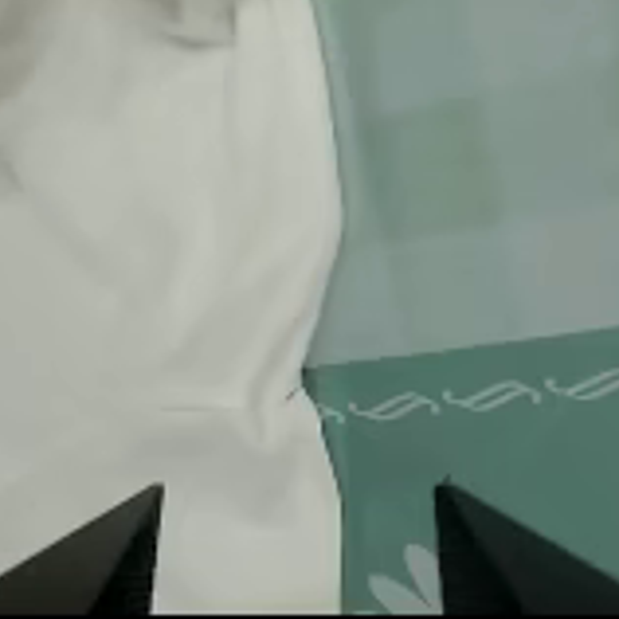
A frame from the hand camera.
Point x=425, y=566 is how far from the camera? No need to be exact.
358 mm.
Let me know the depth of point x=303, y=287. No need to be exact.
337 mm.
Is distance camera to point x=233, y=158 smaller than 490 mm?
Yes.
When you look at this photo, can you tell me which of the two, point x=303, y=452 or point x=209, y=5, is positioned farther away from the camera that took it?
Point x=303, y=452.
